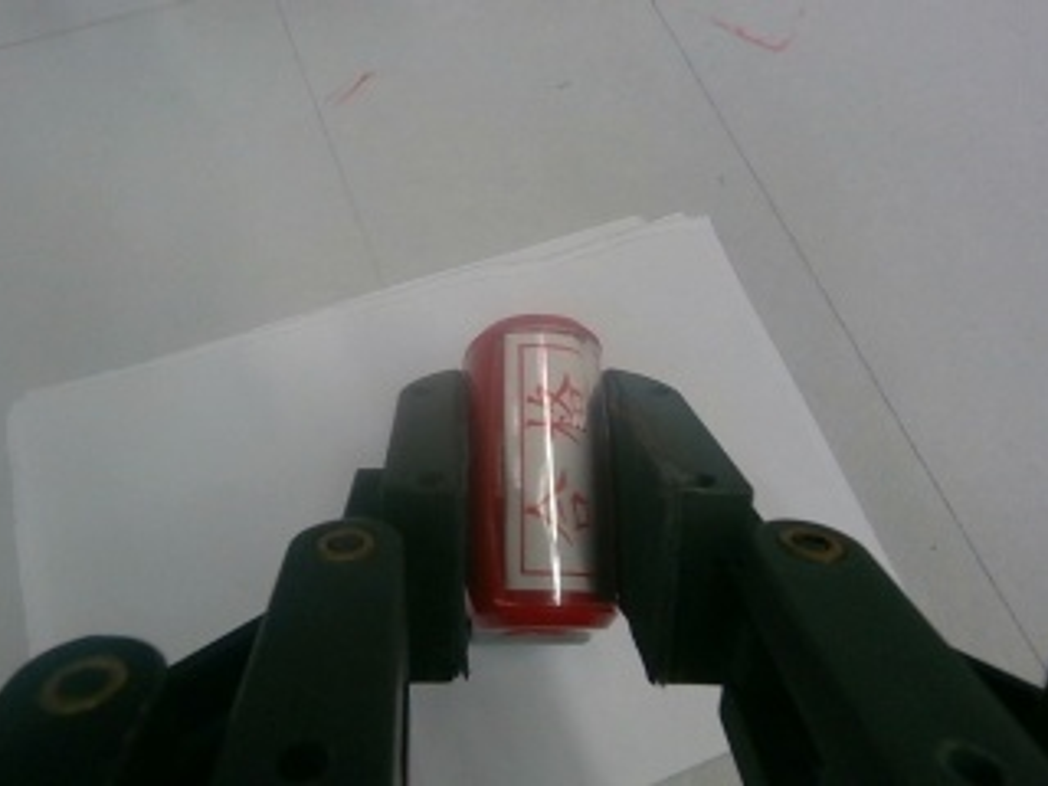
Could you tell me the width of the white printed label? Approx. 1.1 cm.
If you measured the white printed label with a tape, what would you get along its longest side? Approx. 3.5 cm.
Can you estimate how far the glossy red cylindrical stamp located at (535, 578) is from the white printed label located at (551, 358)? Approx. 3.0 cm.
